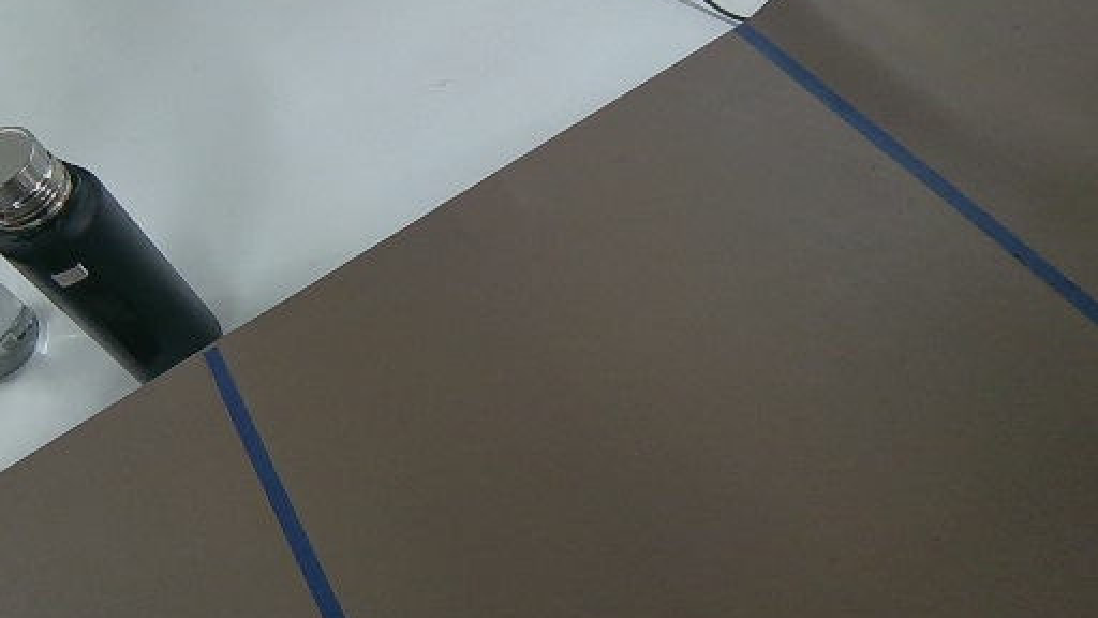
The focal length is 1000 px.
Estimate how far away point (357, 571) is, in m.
0.510
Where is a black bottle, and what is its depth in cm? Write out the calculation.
Pixel: (58, 226)
Endpoints: (44, 292), (123, 213)
Size in pixels = sqrt((123 - 44)**2 + (292 - 213)**2) = 112 px
Physical size ~ 6.5 cm
Depth = focal length * physical size / size in pixels = 1000 * 6.5 / 112 = 58.0 cm
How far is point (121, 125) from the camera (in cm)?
89.7
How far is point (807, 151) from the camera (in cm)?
59.5
